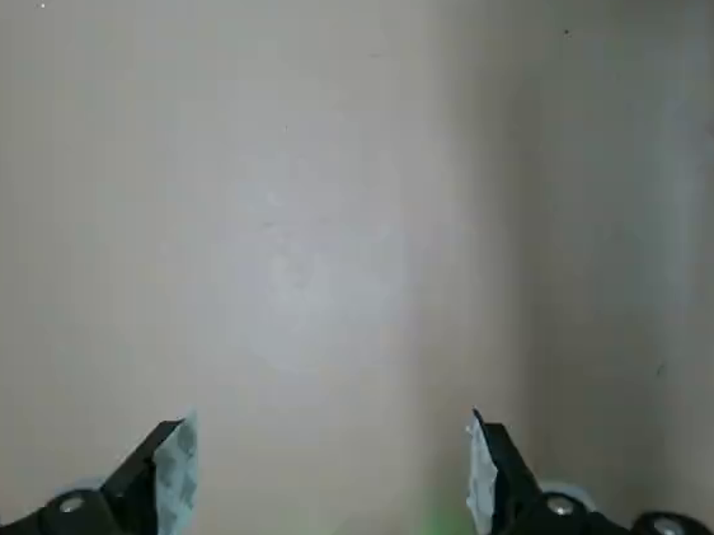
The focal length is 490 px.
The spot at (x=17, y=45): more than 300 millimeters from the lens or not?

Yes

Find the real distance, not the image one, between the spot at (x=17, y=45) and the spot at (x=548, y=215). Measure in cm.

60.2 centimeters

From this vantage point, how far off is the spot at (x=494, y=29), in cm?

49.1 centimeters

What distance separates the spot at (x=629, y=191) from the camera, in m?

0.524 meters

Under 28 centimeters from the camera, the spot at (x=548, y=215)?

No

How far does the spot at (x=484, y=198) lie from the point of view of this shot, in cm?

53.7 centimeters

